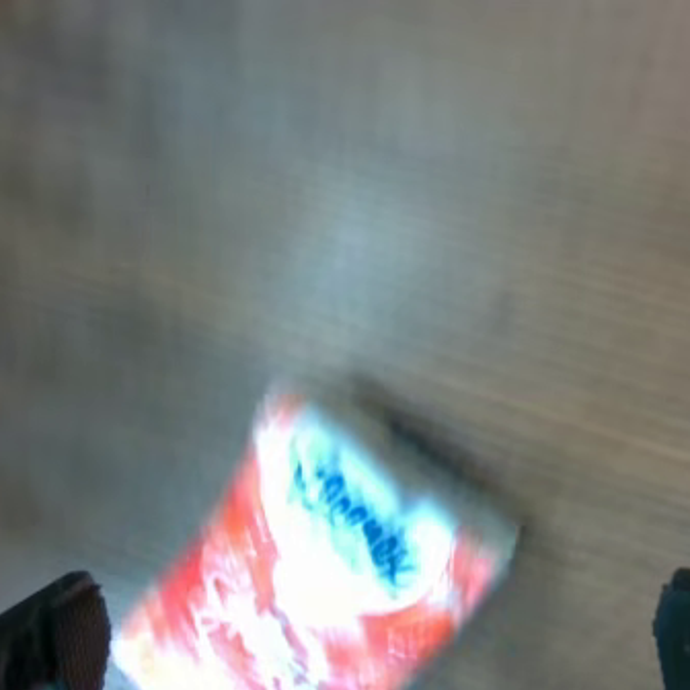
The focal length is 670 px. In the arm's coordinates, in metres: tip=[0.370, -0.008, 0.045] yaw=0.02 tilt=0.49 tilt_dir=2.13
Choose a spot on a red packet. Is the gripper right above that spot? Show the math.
Red packet: pixel (339, 567)
Where the gripper would land: (432, 532)
Offset right in the image ≈ -0.019 m
Offset up in the image ≈ -0.009 m
Image right, in the arm's axes = (cos(yaw), sin(yaw)) = (cos(0.02), sin(0.02)) = (1.000, 0.020)
Image up, in the arm's axes = (-sin(yaw), cos(yaw)) = (-0.020, 1.000)
Move = offset right × image right + offset up × image up = -0.019 × (1.000, 0.020) + (-0.009) × (-0.020, 1.000) = (-0.019, -0.009) m
New position = tip + move = (0.370, -0.008) + (-0.019, -0.009) = (0.351, -0.017) m
Length of the move = √((-0.019)² + (-0.009)²) = 0.021 m
Lined up (within 0.02 m)? 0.021 ≥ 0.02, so no
